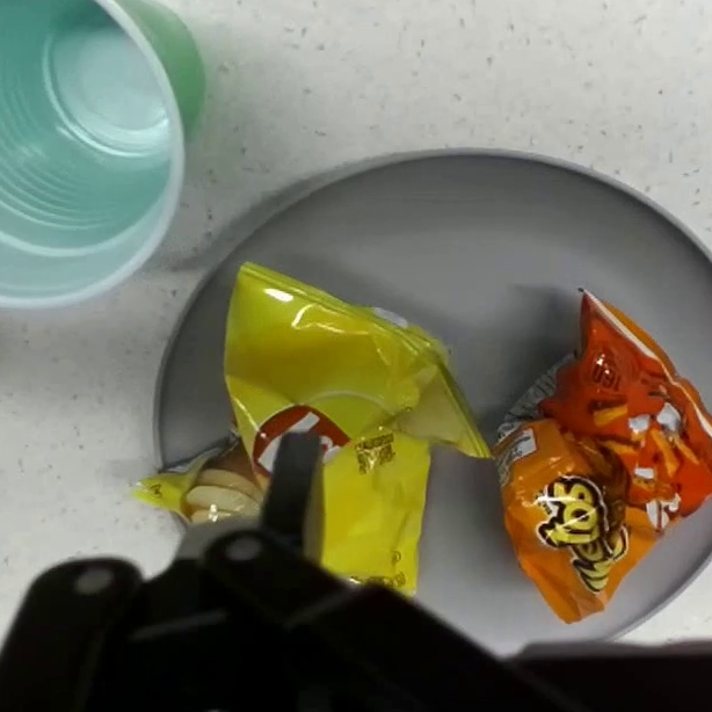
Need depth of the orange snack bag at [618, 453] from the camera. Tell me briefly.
31.3 centimetres from the camera.
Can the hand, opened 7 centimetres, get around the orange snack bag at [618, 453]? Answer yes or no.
no
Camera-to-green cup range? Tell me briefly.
It's about 28.7 centimetres away.
